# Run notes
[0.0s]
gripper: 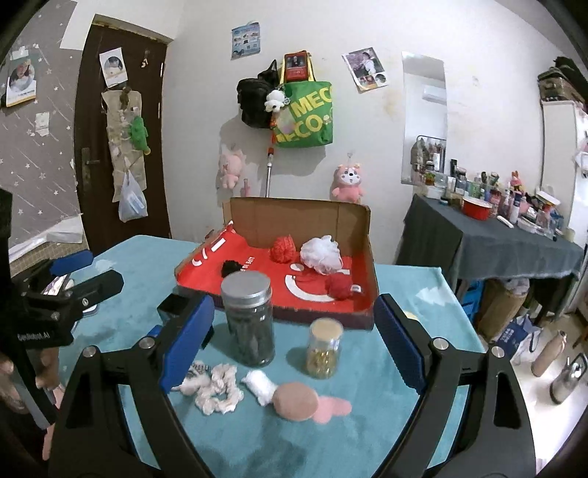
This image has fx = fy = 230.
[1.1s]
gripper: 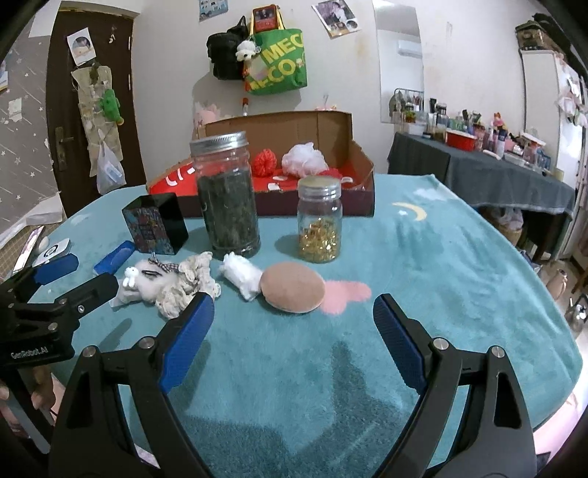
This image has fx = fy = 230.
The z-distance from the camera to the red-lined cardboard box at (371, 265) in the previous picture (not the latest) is 396 millimeters.
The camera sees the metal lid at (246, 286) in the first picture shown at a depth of 241 millimeters.
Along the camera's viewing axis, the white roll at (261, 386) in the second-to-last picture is 226 millimeters out.
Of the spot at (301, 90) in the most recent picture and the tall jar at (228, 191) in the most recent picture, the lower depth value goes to the tall jar at (228, 191) in the most recent picture.
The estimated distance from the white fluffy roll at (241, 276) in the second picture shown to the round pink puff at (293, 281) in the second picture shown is 46 millimeters.
